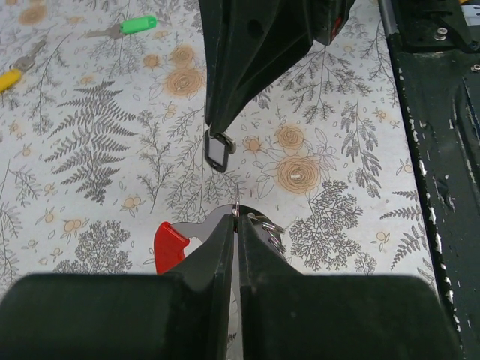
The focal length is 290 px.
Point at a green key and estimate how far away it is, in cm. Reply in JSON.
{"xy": [145, 22], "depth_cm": 37.4}
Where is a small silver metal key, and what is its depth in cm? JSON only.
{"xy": [114, 31], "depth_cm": 37.7}
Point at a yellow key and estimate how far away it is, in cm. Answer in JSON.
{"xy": [13, 75], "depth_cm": 35.3}
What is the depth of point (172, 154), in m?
0.30
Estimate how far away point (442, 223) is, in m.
0.25
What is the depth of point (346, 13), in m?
0.15
